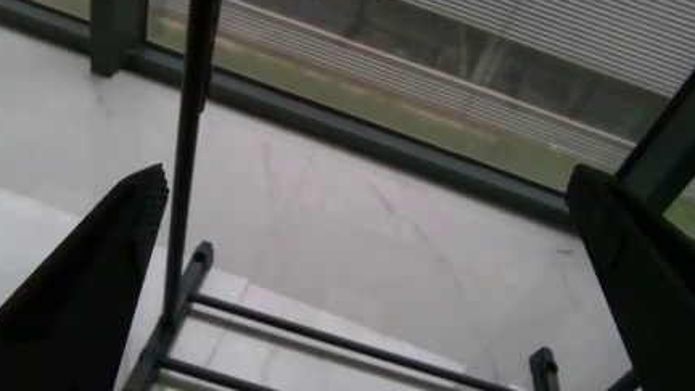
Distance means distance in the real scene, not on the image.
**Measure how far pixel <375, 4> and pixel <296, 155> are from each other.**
16.8 in

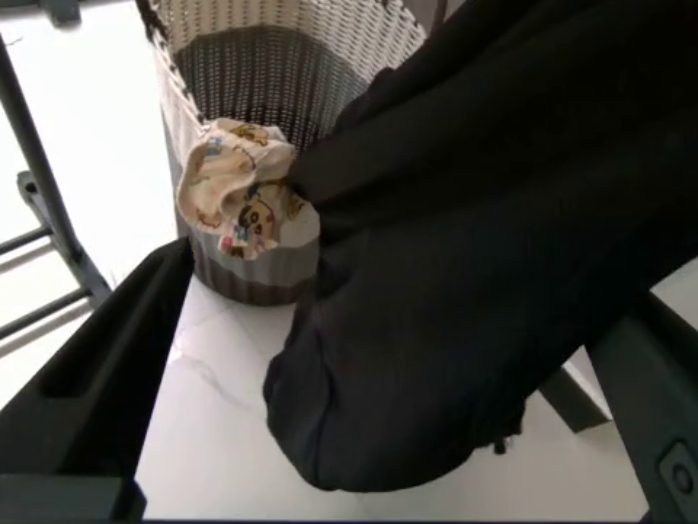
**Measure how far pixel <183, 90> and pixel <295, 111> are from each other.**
18.3 in

